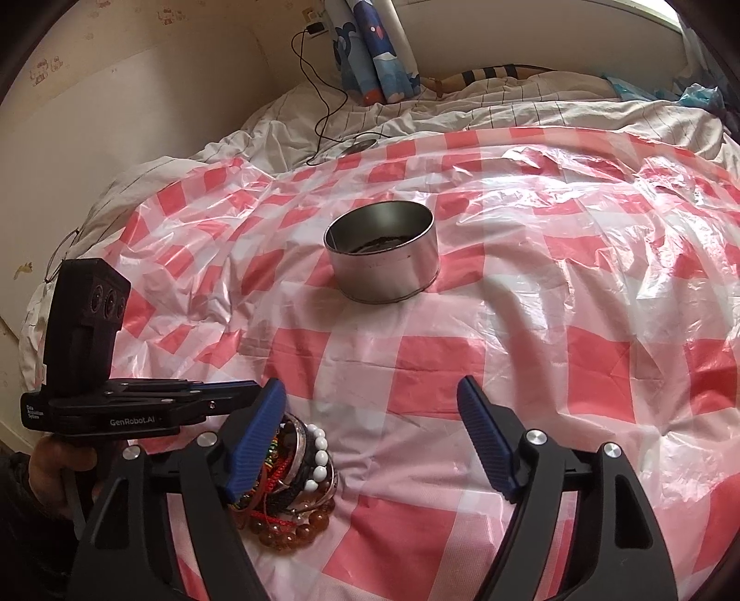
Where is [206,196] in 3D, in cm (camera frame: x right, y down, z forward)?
(-32.8, -22.5, 46.4)

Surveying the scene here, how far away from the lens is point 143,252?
32.6 centimetres

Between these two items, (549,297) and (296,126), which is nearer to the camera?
(549,297)

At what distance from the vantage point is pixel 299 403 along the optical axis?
0.194 metres

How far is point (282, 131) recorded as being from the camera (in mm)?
655

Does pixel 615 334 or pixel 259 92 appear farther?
pixel 259 92

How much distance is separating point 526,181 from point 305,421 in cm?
36.0

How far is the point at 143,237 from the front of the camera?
1.106 ft

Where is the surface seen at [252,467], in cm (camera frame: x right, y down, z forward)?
(-3.7, 4.9, 7.3)

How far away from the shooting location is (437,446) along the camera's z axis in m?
0.143

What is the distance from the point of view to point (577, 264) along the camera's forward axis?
0.163 metres

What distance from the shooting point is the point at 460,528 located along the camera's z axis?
10.0 cm

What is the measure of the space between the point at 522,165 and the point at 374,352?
330 mm

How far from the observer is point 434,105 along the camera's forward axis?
2.095 feet

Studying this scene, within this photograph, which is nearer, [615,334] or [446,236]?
[615,334]

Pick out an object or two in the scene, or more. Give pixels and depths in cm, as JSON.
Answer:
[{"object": "tin", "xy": [389, 273], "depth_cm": 21.7}]

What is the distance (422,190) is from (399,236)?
11.4 cm

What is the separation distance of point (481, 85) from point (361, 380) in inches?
34.55
